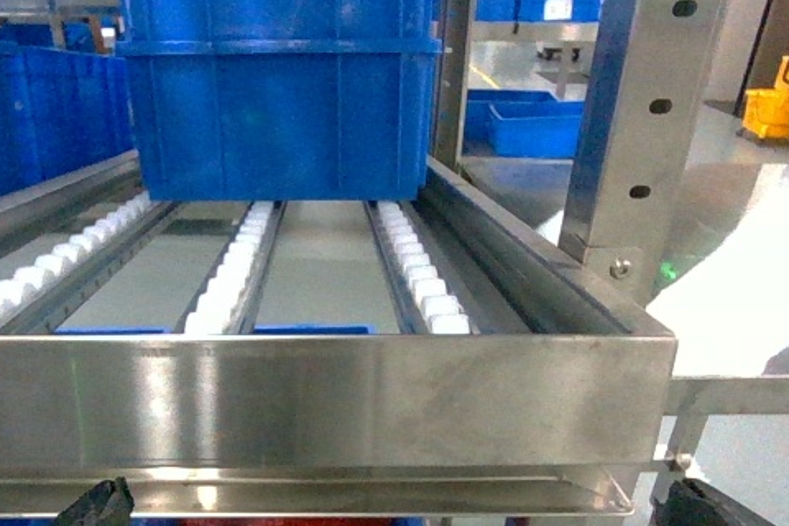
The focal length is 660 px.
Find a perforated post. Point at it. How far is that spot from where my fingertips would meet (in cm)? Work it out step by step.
Where the fingertips would meet: pixel (391, 497), depth ~ 10.1 cm
Perforated post: pixel (627, 91), depth ~ 35.9 cm
Ahead = object depth - fingertip depth = 35.9 - 10.1 = 25.8 cm
Right of the fingertips ~ 15.1 cm
Down from the fingertips ~ -16.2 cm
Distance = sqrt(ahead**2 + right**2 + down**2) = sqrt(25.8**2 + 15.1**2 + (-16.2)**2) = 34.0 cm
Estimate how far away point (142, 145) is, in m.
0.732
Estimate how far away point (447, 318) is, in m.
0.387
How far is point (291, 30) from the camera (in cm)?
68.2
